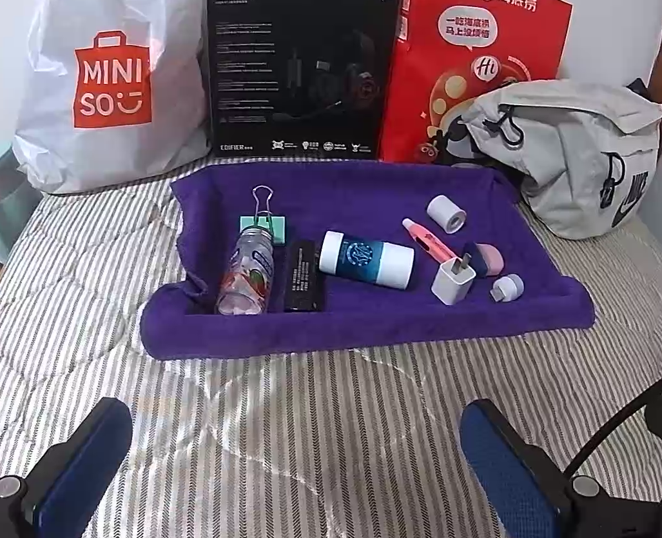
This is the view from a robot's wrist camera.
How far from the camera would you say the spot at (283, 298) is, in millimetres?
I'd estimate 316 mm.
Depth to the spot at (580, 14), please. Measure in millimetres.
436 mm, roughly.
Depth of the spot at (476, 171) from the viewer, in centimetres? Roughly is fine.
Close to 43 cm.
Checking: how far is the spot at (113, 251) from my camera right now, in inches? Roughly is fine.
Depth: 13 in.
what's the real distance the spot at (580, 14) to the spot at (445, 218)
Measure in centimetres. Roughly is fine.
Roughly 46 cm.
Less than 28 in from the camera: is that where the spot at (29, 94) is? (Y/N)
Y
